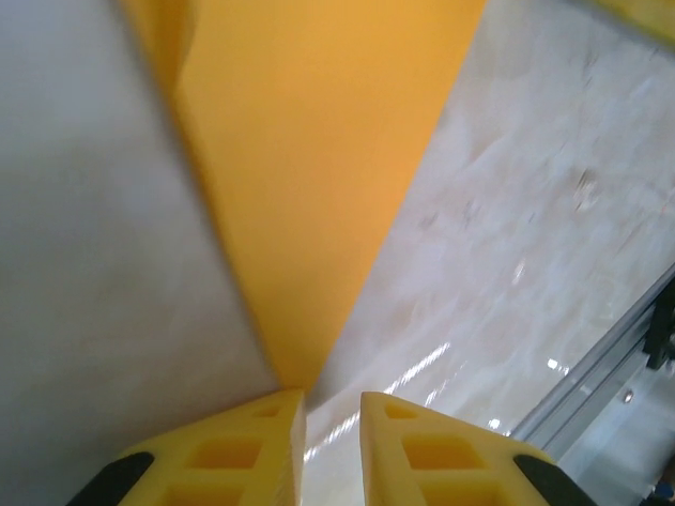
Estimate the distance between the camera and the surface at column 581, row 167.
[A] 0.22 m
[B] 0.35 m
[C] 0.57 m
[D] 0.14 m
D
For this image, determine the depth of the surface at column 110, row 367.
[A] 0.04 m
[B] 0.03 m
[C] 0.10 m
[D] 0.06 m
D
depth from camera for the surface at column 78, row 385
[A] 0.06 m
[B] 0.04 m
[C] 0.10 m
A
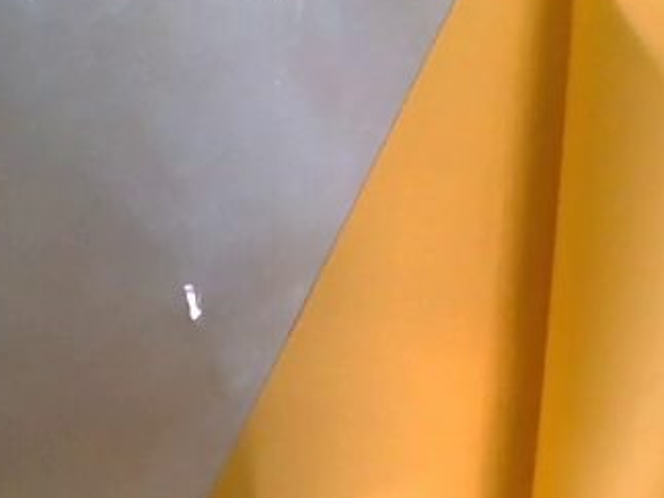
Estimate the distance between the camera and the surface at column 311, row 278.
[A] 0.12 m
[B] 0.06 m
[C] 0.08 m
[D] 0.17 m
C
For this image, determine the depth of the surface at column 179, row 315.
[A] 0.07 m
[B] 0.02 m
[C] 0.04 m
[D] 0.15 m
A
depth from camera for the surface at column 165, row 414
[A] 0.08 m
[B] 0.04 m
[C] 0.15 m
A
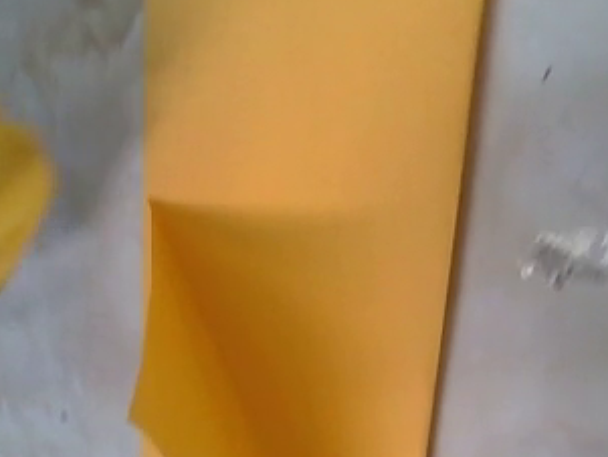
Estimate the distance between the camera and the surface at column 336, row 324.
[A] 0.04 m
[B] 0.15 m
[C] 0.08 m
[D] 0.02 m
B
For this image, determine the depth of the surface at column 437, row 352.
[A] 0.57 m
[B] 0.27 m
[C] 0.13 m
C
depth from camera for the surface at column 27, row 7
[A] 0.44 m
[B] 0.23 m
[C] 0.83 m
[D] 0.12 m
B
